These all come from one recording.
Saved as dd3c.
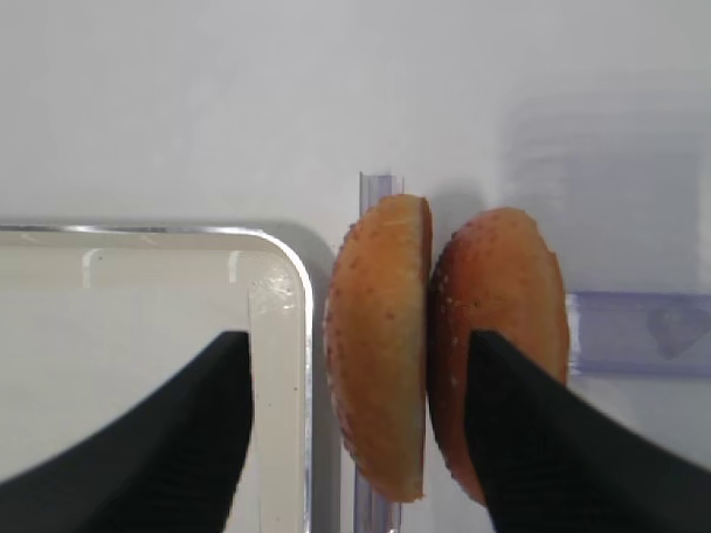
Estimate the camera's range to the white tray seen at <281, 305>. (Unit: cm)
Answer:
Estimated at 25.6 cm.
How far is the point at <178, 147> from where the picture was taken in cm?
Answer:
Maybe 26.0 cm.
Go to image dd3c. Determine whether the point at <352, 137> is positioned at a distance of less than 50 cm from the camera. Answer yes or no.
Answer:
Yes
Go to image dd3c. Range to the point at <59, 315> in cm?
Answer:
Around 27.3 cm.
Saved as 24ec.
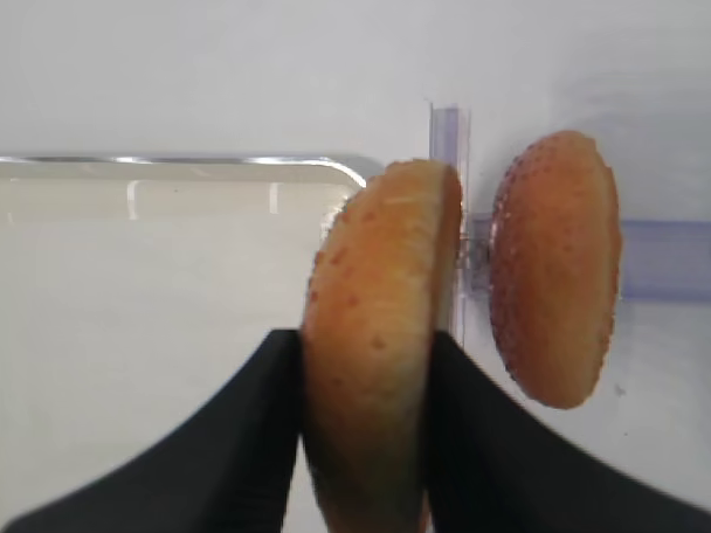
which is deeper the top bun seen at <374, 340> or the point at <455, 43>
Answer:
The more distant is the point at <455, 43>.
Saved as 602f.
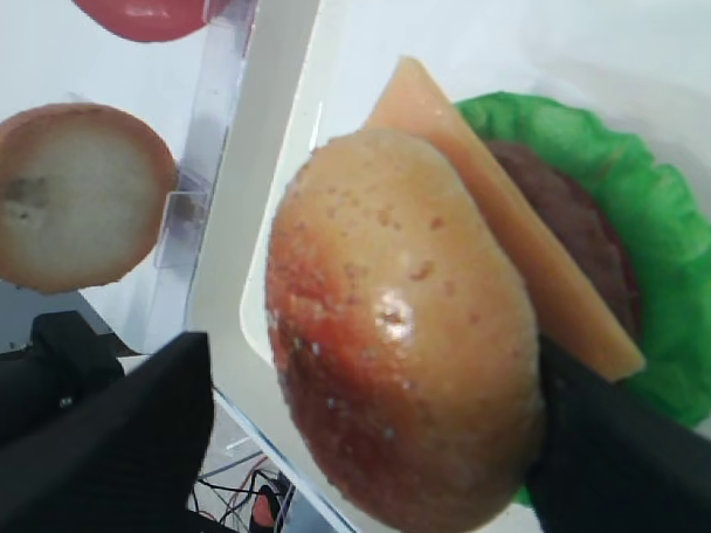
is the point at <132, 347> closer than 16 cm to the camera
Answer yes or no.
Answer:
No
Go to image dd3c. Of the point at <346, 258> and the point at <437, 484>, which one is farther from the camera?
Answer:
The point at <437, 484> is farther.
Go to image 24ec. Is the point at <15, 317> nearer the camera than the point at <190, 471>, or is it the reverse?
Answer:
The point at <190, 471> is closer.
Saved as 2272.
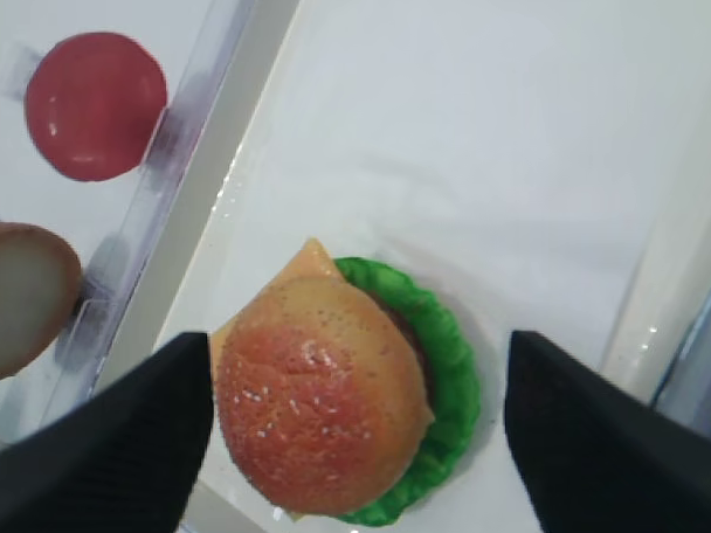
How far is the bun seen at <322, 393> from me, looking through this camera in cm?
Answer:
Looks like 19.5 cm.
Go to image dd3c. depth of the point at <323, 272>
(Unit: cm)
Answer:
Close to 25.3 cm.
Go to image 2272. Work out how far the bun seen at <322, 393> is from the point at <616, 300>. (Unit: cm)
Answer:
They're about 13.7 cm apart.
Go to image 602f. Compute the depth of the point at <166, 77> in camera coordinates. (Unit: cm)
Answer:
Looks like 31.6 cm.
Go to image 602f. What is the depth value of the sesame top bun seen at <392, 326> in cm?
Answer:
Roughly 9.1 cm.
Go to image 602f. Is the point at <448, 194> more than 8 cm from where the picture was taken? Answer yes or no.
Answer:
Yes
